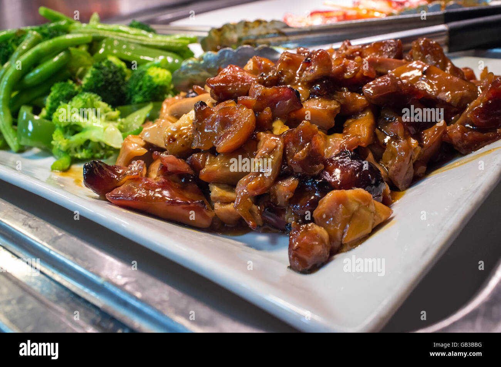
breadth of the broccoli floret at x=86, y=128 = 47 mm
the green bean at x=131, y=32 vs the broccoli floret at x=86, y=128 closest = the broccoli floret
